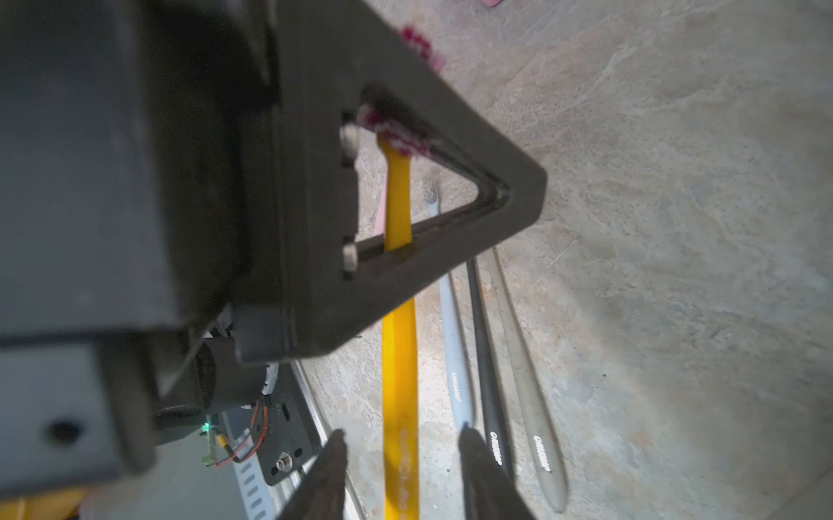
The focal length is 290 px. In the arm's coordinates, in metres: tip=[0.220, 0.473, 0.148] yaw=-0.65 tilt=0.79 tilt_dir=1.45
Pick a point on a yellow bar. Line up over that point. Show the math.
Yellow bar: at (406, 456)
Where the gripper would land: (405, 442)
Error right in the picture ≈ 0.005 m
Error up in the picture ≈ 0.000 m
Picture right, in the arm's axes = (cos(yaw), sin(yaw)) = (cos(-0.65), sin(-0.65)) = (0.796, -0.605)
Picture up, in the arm's axes = (-sin(yaw), cos(yaw)) = (0.605, 0.796)
Move = error right * picture right + error up * picture up = 0.005 * (0.796, -0.605) + 0.000 * (0.605, 0.796) = (0.004, -0.003) m
Target = tip + move = (0.220, 0.473) + (0.004, -0.003) = (0.224, 0.470) m
Distance to move = sqrt(0.004^2 + (-0.003)^2) = 0.005 m
Already lined up (within 0.02 m)? 0.005 < 0.02, so yes
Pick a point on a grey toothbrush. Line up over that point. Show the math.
Grey toothbrush: at (455, 349)
Where the gripper would land: (405, 442)
Error right in the picture ≈ -0.023 m (measured in the arm's xy plane; from this camera angle, the point appears right of the landing spot)
Error up in the picture ≈ 0.024 m
Picture right, in the arm's axes = (cos(yaw), sin(yaw)) = (cos(-0.65), sin(-0.65)) = (0.796, -0.605)
Picture up, in the arm's axes = (-sin(yaw), cos(yaw)) = (0.605, 0.796)
Move = error right * picture right + error up * picture up = -0.023 * (0.796, -0.605) + 0.024 * (0.605, 0.796) = (-0.004, 0.033) m
Target = tip + move = (0.220, 0.473) + (-0.004, 0.033) = (0.216, 0.506) m
Distance to move = sqrt((-0.004)^2 + 0.033^2) = 0.033 m
Already lined up (within 0.02 m)? 0.033 >= 0.02, so no
